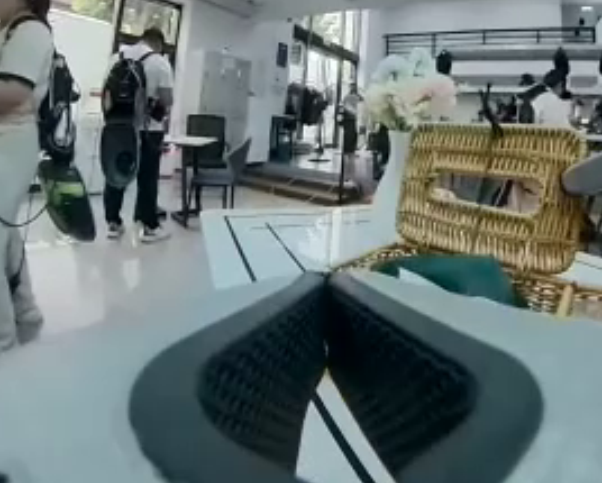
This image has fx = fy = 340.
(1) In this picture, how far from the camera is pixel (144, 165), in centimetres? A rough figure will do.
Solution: Around 249 centimetres.
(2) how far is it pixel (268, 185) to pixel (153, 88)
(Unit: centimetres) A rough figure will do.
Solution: Around 260 centimetres.
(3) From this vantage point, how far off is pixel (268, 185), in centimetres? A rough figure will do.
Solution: Around 460 centimetres.
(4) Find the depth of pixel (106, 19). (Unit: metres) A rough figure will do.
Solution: Around 3.24 metres.
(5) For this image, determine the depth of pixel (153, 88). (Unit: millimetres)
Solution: Around 2083 millimetres.
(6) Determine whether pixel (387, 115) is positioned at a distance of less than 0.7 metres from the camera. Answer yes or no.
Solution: Yes.
